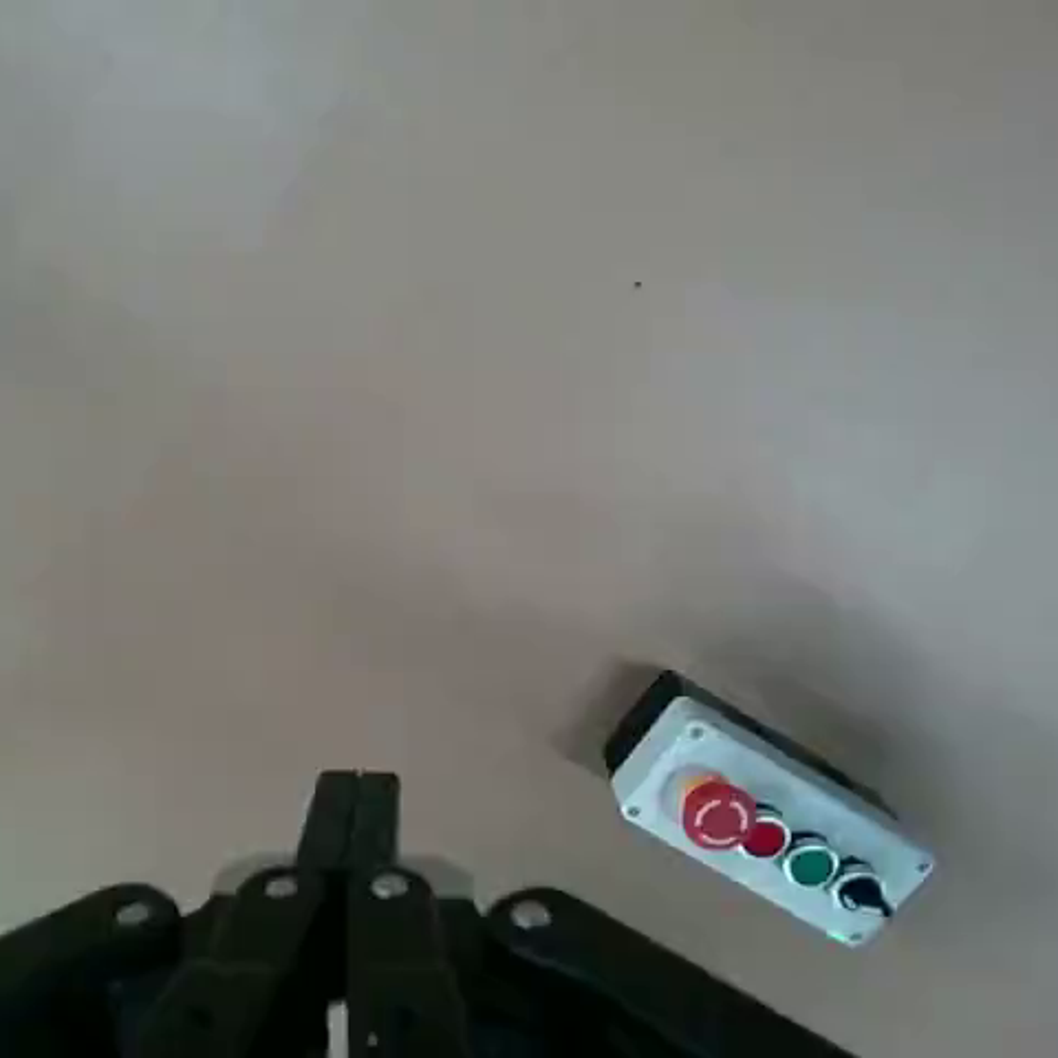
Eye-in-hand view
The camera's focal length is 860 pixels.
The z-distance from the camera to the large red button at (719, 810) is 45 centimetres.
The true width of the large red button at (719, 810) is 4 centimetres.
